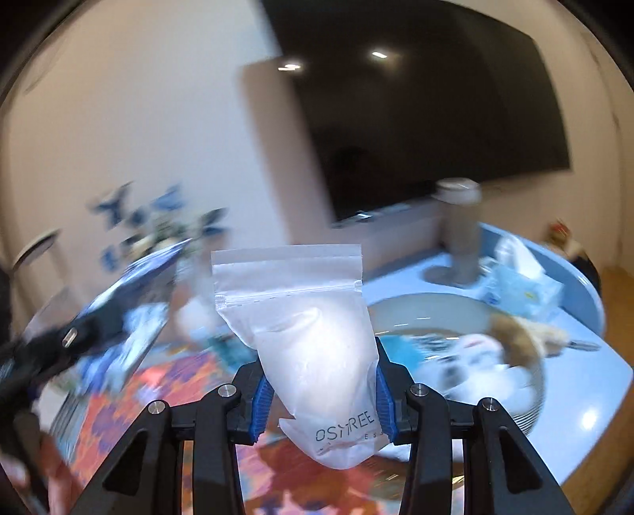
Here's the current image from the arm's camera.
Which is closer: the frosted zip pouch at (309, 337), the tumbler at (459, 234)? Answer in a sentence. Measured from the camera, the closer of the frosted zip pouch at (309, 337) and the tumbler at (459, 234) is the frosted zip pouch.
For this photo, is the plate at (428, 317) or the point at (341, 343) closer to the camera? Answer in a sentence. Between the plate at (428, 317) and the point at (341, 343), the lens is nearest to the point at (341, 343).
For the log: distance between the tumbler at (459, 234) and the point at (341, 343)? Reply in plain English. Straight-line distance, the tumbler at (459, 234) to the point at (341, 343): 39.0 cm.
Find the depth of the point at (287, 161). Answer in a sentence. Relative to the camera, the point at (287, 161) sits at a depth of 46.7 cm.
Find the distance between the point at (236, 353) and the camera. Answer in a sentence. Seen from the camera, the point at (236, 353) lies at a depth of 25.2 cm.
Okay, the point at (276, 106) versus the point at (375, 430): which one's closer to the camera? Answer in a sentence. Looking at the point at (276, 106) and the point at (375, 430), what sits nearer the lens is the point at (375, 430).
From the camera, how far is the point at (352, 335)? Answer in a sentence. Relative to the camera, the point at (352, 335) sits at a depth of 10.3 cm.
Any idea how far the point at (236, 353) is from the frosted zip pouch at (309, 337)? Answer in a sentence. The segment joining the point at (236, 353) and the frosted zip pouch at (309, 337) has a length of 18.4 cm.
